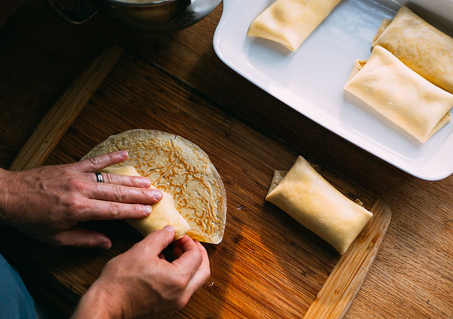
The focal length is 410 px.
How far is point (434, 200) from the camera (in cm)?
53.5
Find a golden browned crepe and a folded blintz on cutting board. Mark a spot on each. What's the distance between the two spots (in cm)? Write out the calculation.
Golden browned crepe: pixel (174, 179), depth ≈ 52.8 cm
Folded blintz on cutting board: pixel (317, 204), depth ≈ 51.0 cm
Gap in the image plane ≈ 18.5 cm
Depth gap = 52.8 − 51.0 = 1.8 cm
Distance = √(gap in the image plane² + depth gap²) = √(18.5² + 1.8²) = 18.6 cm
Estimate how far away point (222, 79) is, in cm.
56.2
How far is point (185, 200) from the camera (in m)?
0.524
